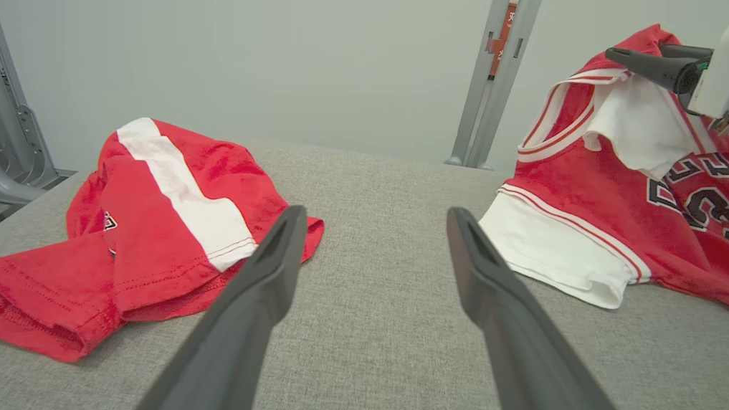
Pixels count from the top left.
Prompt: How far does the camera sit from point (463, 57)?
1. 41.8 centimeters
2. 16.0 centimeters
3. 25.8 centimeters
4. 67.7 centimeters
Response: 4.

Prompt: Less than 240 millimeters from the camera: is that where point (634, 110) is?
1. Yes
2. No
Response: 2.

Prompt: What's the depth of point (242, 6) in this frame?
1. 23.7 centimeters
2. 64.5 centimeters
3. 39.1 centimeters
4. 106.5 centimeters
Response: 2.

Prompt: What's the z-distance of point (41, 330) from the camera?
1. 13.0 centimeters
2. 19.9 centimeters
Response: 2.

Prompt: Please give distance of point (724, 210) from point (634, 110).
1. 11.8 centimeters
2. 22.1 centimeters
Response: 1.

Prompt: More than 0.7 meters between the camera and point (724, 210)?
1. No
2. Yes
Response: 1.

